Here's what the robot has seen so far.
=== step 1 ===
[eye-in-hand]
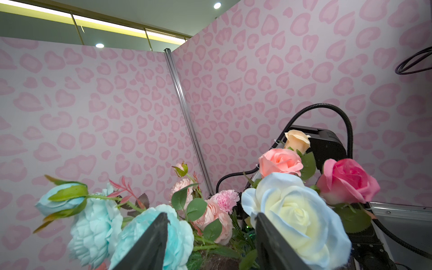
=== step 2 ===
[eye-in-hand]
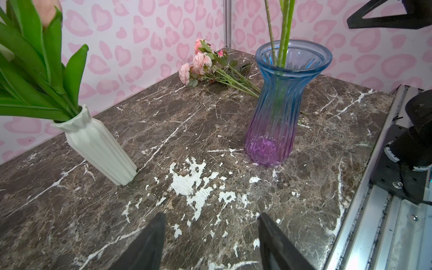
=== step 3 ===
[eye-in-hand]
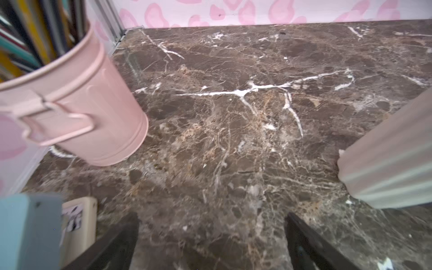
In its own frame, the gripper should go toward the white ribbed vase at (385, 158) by 125 millimetres to the right and 25 millimetres up.
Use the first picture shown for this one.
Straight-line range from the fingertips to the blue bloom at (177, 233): 76 millimetres.
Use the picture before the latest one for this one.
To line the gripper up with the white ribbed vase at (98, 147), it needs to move 200 millimetres to the left.
